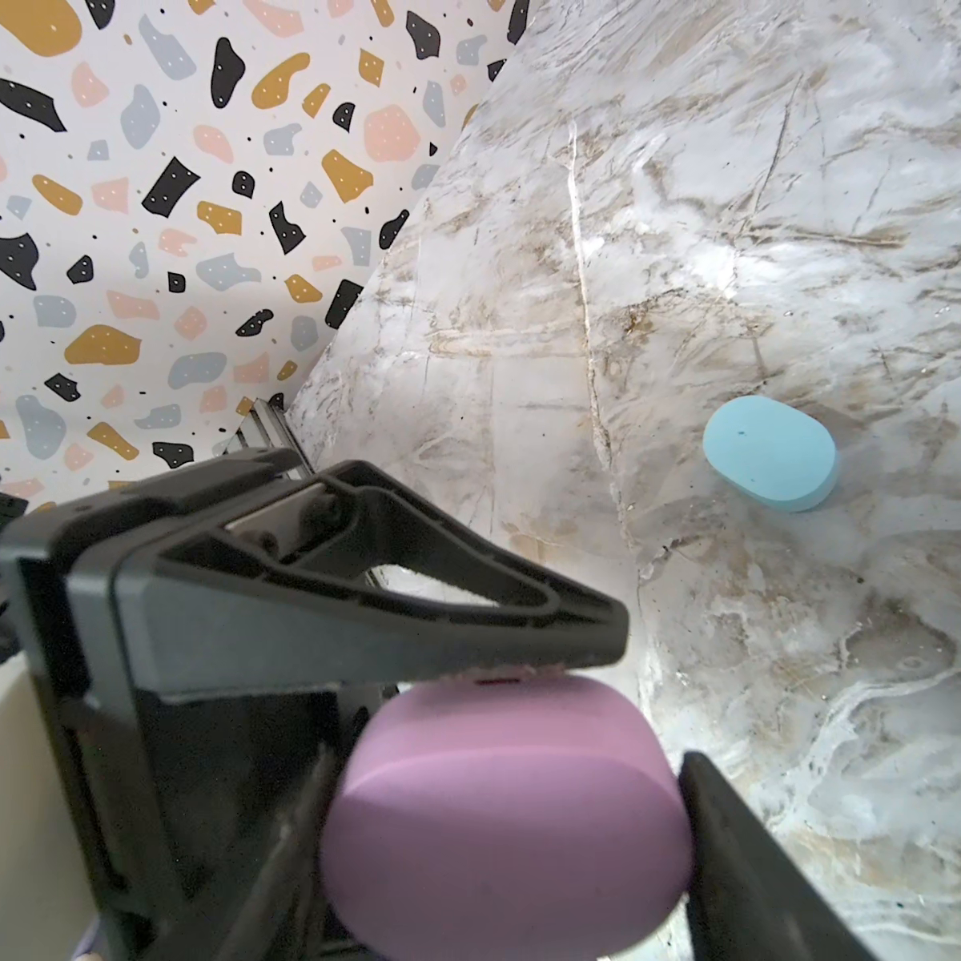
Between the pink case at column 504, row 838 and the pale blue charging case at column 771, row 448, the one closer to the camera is the pink case.
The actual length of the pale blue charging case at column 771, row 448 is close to 2 inches.
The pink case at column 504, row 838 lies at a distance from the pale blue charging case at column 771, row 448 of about 8 inches.
